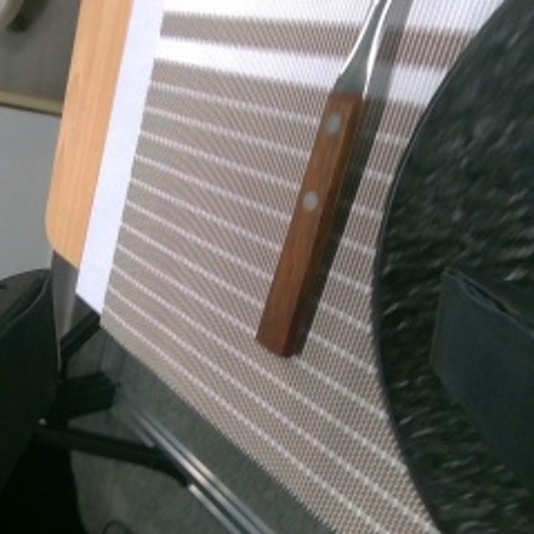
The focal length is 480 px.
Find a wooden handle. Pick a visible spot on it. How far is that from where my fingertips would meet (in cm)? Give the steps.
Where the fingertips would meet: at (237, 299), depth ≈ 11.4 cm
Wooden handle: at (288, 305), depth ≈ 18.3 cm
Ahead = object depth - fingertip depth = 18.3 - 11.4 = 6.9 cm
Right of the fingertips ≈ 2.5 cm
Down from the fingertips ≈ 0.7 cm
Straight-line distance = √(ahead² + right² + down²) = √(6.9² + 2.5² + 0.7²) = 7.4 cm
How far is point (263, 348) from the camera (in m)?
0.20
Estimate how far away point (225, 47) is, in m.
0.21
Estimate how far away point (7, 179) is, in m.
1.23
